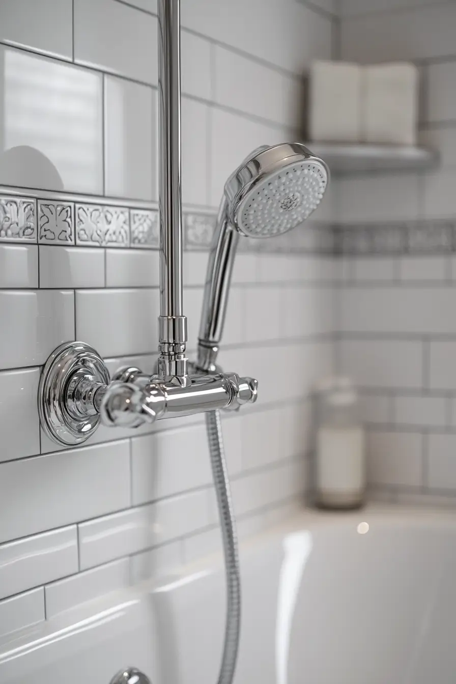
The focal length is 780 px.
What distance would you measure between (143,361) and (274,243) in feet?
1.39

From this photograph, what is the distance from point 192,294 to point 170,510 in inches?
12.6

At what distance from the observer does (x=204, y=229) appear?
1197 mm

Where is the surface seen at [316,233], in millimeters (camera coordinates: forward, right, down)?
(1529, 172, -212)

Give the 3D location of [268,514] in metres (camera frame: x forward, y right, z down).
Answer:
(1.39, 0.07, 0.31)

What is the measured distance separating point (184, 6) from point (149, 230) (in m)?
0.35

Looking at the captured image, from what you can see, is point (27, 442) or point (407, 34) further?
point (407, 34)

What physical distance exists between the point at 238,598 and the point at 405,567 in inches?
17.5

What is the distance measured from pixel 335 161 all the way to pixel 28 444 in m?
0.81

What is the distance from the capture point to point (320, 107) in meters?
1.41

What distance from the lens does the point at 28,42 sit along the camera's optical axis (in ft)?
2.89

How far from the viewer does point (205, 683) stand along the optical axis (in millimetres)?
1099

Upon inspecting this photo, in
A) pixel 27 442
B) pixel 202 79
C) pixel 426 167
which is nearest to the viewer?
pixel 27 442

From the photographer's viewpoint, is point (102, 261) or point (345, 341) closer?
point (102, 261)

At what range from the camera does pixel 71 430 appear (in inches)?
36.7

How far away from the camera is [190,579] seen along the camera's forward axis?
1.11m

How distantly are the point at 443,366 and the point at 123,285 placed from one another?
0.74 metres

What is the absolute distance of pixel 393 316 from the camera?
1562 mm

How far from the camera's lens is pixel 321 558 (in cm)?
134

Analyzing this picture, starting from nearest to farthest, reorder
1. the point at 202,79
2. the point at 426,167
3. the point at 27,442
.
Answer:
1. the point at 27,442
2. the point at 202,79
3. the point at 426,167

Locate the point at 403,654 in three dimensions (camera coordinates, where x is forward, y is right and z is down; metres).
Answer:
(1.30, 0.29, 0.52)

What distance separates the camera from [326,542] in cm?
136
